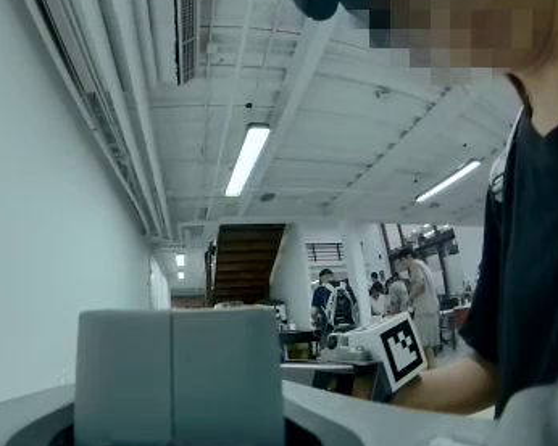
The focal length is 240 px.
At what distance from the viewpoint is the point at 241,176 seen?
2.559 m

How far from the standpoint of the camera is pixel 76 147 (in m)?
1.303

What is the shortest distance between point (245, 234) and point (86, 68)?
3.282m

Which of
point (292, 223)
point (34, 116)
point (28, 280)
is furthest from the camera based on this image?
point (292, 223)

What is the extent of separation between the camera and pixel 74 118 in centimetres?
126.9

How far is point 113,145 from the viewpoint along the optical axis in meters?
1.792

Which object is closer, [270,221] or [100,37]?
[100,37]

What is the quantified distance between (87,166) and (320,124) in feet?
7.354

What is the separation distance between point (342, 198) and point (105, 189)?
3511 millimetres

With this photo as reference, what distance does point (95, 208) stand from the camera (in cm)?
164.0

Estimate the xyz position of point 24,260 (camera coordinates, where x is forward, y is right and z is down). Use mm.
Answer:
(678, -1091, 134)

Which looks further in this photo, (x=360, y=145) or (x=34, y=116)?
(x=360, y=145)

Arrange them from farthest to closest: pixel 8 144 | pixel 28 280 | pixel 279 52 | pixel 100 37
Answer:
pixel 279 52, pixel 100 37, pixel 28 280, pixel 8 144

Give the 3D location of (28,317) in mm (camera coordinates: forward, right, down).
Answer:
(633, -1062, 406)

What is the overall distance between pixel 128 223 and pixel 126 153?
3.908 ft

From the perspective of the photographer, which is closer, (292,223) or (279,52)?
(279,52)

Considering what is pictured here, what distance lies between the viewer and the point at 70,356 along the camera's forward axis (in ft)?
3.053

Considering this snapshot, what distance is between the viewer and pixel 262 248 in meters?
4.216

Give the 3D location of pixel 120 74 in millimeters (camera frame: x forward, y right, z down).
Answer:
(1214, -897, -985)

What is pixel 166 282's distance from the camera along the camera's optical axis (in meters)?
3.856

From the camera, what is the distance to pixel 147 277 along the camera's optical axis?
3.387m

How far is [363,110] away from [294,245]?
2.396 metres

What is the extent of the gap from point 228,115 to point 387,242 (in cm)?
437.6
